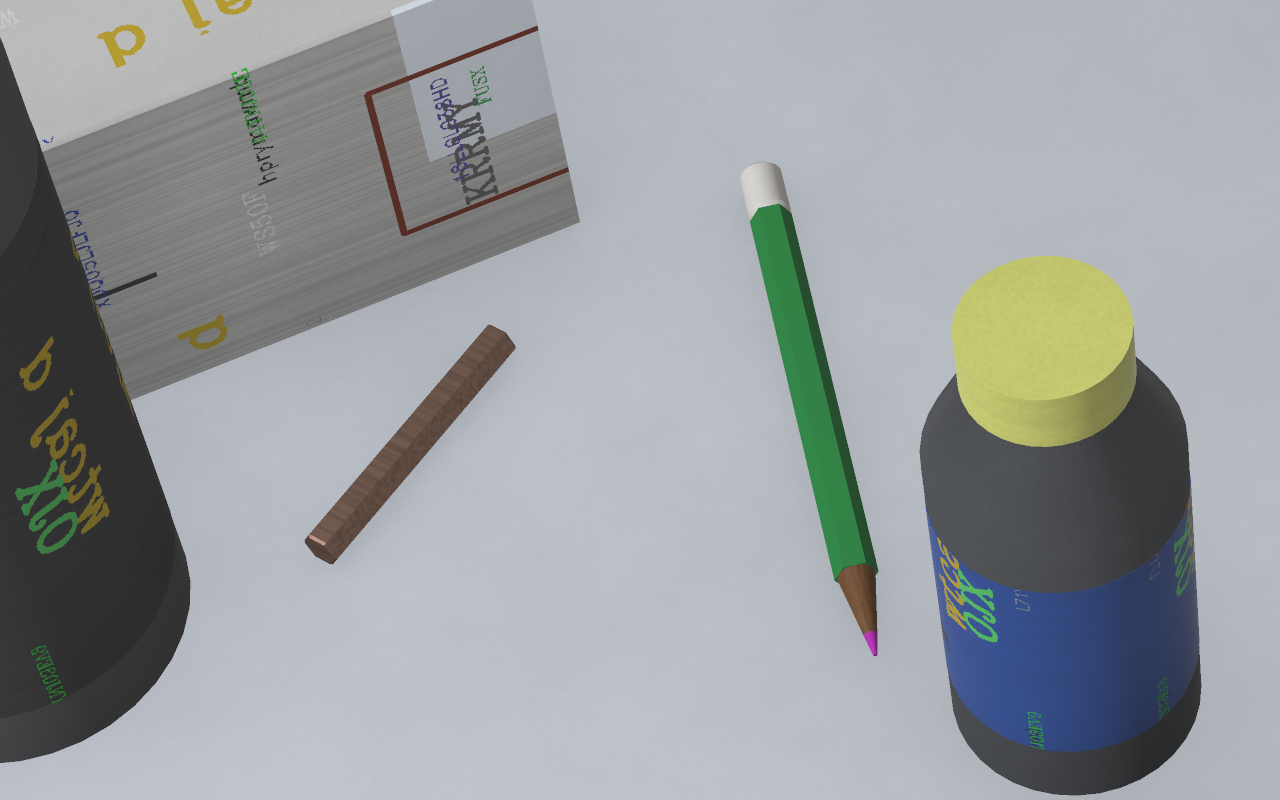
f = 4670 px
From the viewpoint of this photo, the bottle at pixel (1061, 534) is 78.3 centimeters away.
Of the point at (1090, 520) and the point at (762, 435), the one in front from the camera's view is the point at (1090, 520).
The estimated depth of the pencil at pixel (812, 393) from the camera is 89.7 centimeters.
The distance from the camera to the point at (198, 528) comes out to 90.6 centimeters.
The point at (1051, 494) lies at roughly 77.9 centimeters from the camera.
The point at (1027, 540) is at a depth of 78.4 centimeters.
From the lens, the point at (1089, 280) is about 77.6 centimeters away.
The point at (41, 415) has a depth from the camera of 81.4 centimeters.
